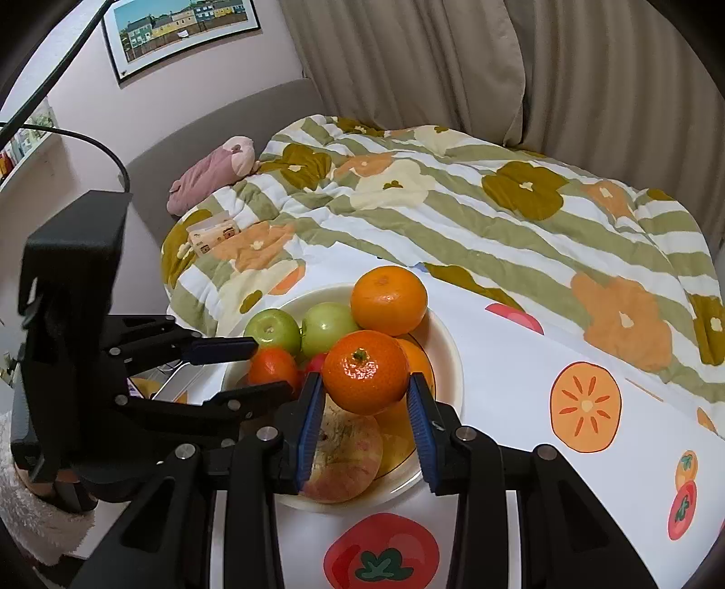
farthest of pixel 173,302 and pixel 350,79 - pixel 350,79
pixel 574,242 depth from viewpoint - 0.496 metres
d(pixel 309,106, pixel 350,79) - 0.256 metres
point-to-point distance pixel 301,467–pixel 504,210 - 0.749 metres
